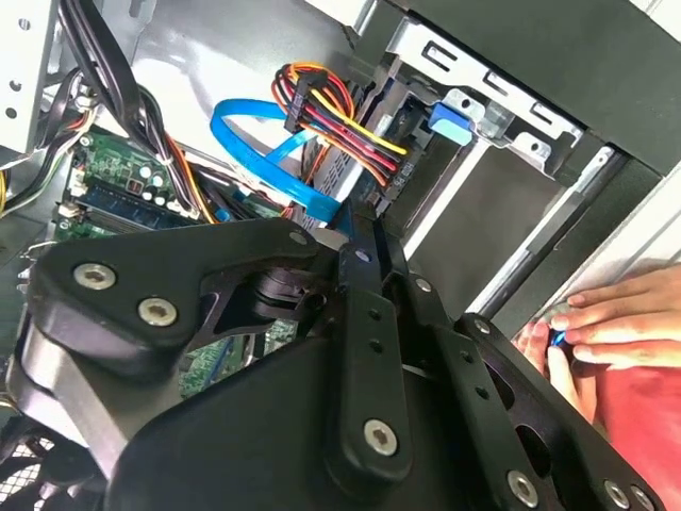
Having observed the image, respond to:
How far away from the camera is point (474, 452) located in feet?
0.227

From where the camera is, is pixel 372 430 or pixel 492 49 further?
pixel 492 49

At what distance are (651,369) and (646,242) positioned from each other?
25.1 cm

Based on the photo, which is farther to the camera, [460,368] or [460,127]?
[460,127]

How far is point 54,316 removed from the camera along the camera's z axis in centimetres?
6.4

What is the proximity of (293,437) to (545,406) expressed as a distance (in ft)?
0.204

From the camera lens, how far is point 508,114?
16.4cm

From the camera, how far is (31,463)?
1.039 feet

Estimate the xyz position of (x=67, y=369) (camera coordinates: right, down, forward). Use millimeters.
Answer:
(-42, 18, 65)

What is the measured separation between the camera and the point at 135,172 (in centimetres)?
30.5

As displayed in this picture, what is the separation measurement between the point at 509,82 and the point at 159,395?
0.471ft

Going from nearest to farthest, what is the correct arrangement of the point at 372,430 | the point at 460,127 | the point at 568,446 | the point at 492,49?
the point at 372,430
the point at 568,446
the point at 492,49
the point at 460,127

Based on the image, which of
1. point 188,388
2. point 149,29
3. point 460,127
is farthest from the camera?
point 188,388

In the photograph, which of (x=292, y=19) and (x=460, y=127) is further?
(x=292, y=19)

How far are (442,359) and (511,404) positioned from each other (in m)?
0.026

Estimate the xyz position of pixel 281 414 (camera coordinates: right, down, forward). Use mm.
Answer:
(-9, 25, 67)

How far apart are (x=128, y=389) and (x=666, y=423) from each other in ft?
2.124

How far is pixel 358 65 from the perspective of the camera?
13.9cm

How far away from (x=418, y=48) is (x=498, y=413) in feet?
0.374

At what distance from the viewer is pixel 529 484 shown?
0.216 feet

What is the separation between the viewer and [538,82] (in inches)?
5.61

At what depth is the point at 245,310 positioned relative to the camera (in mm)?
106

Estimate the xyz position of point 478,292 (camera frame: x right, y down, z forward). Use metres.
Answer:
(0.066, 0.018, 0.200)
